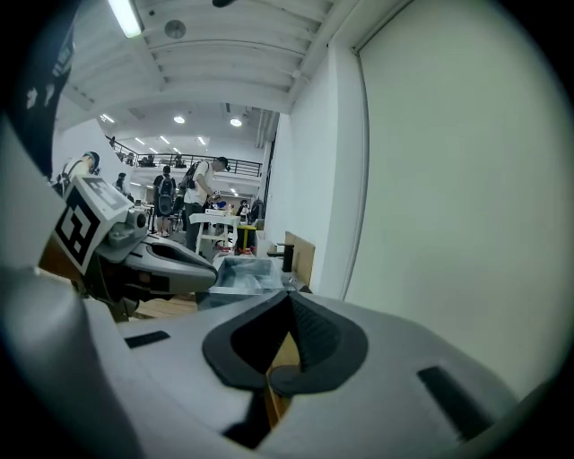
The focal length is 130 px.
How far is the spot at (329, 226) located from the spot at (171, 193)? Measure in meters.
3.744 meters
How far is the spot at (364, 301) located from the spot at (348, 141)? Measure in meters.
0.773 meters
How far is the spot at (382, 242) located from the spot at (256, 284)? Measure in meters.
0.759 meters
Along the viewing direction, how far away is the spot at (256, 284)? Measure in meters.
0.834 meters
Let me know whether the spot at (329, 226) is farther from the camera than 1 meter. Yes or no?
no
